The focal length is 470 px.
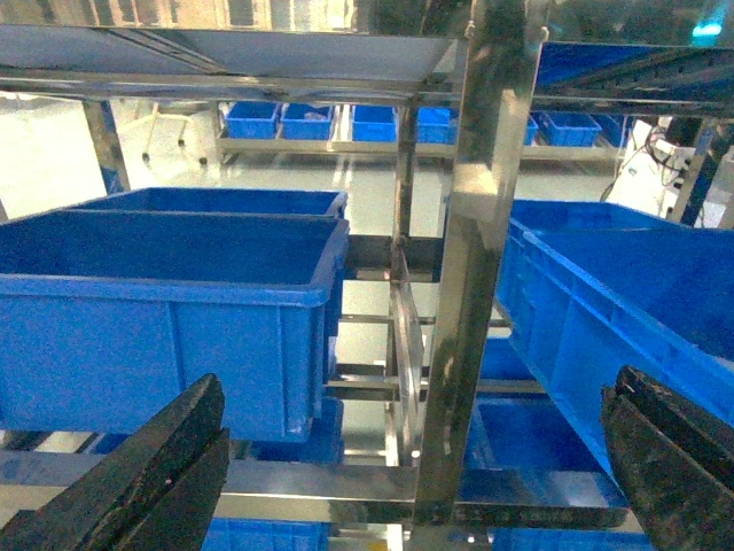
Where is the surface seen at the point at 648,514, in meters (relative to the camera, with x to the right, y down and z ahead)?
(0.052, 0.044, 0.089)

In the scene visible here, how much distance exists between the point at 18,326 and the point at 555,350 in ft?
1.799

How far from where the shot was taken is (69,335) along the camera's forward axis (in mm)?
429

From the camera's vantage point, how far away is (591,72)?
1.555 ft

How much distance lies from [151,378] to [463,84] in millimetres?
382

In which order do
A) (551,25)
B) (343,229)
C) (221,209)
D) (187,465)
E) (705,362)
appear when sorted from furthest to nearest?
(221,209)
(343,229)
(705,362)
(551,25)
(187,465)

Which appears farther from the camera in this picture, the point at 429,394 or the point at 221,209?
the point at 221,209

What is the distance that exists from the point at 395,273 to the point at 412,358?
0.426 metres

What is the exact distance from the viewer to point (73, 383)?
453 millimetres

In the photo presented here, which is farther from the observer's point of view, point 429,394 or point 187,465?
point 429,394

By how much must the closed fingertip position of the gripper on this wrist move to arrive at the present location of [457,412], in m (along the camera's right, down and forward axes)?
(0.053, 0.075, 0.258)

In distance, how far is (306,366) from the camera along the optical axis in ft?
1.429

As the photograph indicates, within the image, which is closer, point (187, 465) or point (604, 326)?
point (187, 465)

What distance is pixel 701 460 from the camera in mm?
77

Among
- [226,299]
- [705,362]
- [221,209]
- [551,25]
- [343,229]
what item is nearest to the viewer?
[551,25]

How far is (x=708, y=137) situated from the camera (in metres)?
0.980

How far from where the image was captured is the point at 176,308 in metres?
0.411

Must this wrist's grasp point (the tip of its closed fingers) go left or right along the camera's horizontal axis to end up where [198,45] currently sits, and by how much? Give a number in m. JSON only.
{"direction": "left", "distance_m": 0.134}

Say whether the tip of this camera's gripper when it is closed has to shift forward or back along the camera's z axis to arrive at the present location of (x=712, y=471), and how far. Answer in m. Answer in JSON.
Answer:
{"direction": "back", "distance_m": 0.025}

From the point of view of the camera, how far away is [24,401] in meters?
0.465

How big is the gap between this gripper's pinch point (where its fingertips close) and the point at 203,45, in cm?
32.4

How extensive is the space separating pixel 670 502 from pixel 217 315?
38.2 cm

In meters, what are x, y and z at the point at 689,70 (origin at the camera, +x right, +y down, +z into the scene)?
(0.254, -0.175, 0.377)

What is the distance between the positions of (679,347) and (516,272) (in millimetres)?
328

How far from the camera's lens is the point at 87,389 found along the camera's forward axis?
17.88 inches

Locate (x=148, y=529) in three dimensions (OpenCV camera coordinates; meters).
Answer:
(-0.036, 0.038, 0.072)

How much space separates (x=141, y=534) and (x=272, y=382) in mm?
379
